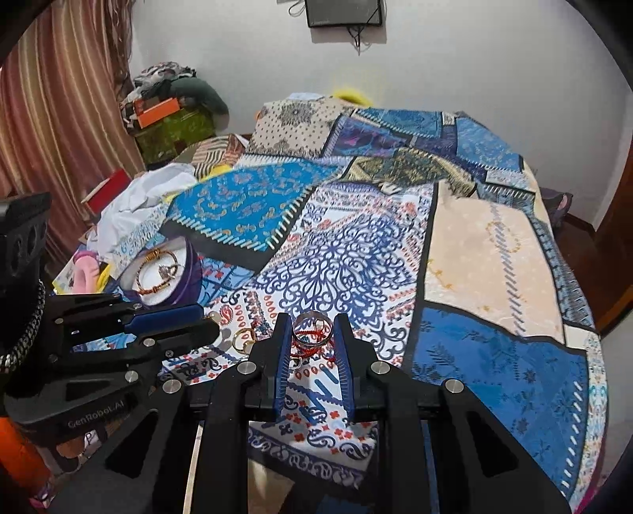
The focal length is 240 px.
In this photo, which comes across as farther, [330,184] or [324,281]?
[330,184]

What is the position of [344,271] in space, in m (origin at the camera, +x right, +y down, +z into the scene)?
(0.028, 0.007, 0.185)

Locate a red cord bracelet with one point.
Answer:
[306, 349]

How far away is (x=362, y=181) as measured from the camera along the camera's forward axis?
1.093 ft

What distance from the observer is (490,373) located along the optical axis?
116 millimetres

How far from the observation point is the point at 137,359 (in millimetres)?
92

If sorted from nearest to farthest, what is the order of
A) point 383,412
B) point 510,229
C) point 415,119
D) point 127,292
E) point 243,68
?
point 383,412 < point 127,292 < point 510,229 < point 415,119 < point 243,68

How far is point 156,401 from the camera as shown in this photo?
0.056 metres

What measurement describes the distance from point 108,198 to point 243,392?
1.319 metres

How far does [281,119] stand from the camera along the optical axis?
1.897 ft

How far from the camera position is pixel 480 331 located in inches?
5.46

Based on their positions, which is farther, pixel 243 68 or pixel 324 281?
pixel 243 68

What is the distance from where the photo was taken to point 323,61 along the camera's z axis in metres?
1.056

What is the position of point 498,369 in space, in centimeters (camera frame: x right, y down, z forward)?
(13.1, 7.5, 11.8)

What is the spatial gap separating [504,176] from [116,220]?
44.86 inches

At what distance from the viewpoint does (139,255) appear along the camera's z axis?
291 millimetres

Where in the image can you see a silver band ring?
(312, 327)

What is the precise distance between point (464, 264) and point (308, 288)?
0.500 ft

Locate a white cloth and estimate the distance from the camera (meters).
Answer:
[134, 206], 0.656 meters

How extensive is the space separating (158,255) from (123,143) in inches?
68.88
